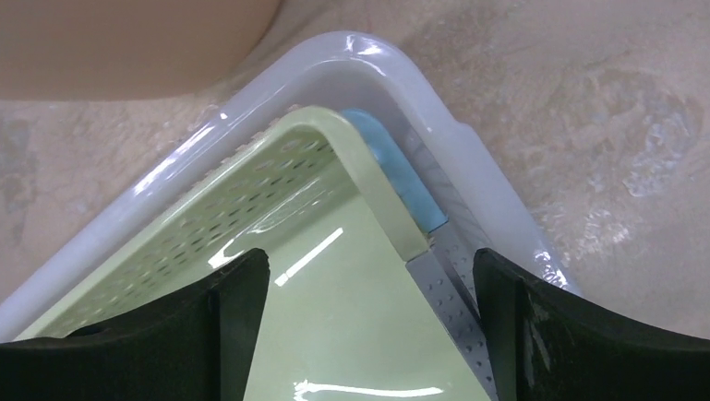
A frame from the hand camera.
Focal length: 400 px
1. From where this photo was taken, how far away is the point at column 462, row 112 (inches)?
9.6 inches
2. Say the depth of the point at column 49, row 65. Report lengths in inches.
6.8 inches
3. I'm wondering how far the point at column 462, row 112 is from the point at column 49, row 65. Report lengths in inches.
8.1 inches
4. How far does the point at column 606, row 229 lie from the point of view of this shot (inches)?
9.1 inches
